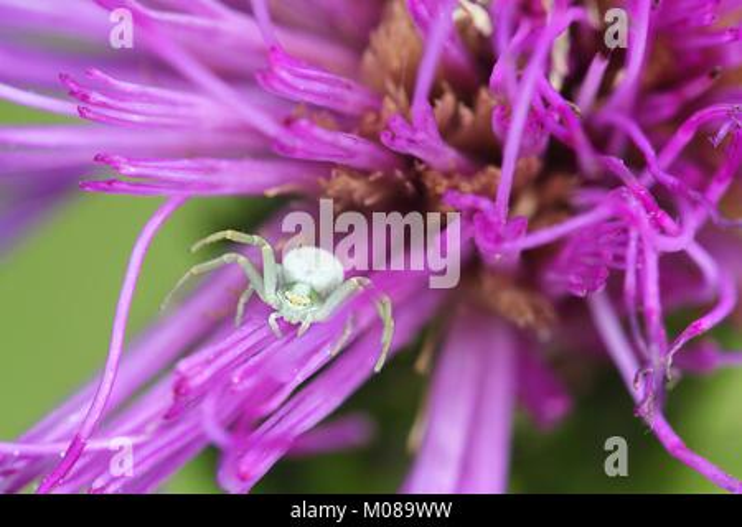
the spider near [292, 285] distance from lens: 12.5 centimetres.
